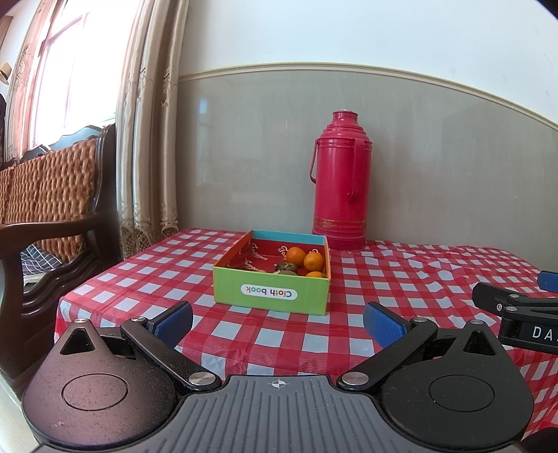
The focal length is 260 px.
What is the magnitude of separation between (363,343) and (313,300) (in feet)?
0.30

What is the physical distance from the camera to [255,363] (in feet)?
0.87

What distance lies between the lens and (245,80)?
733mm

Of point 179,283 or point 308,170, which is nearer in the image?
point 179,283

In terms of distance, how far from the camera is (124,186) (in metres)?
0.71

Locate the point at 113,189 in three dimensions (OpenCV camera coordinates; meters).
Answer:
(-0.591, -0.182, 0.790)

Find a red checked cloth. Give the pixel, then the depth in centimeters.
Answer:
(401, 279), 48.2 centimeters

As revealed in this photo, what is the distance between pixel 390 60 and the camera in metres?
0.63

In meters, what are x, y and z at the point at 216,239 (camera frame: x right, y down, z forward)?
(-0.172, -0.002, 0.705)

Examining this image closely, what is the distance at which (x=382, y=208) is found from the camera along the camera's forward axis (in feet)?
2.47

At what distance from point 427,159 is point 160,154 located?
851 mm

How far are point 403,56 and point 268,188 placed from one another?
0.65 m

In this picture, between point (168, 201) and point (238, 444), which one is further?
point (168, 201)

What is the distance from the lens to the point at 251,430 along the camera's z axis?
43 millimetres

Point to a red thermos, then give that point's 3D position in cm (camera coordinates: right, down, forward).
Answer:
(339, 181), at (14.8, -14.2, 60.9)

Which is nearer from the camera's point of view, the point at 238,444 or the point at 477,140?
the point at 238,444

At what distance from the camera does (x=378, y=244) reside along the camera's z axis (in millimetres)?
709

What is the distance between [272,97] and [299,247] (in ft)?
1.63

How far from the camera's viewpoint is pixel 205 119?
0.79 metres
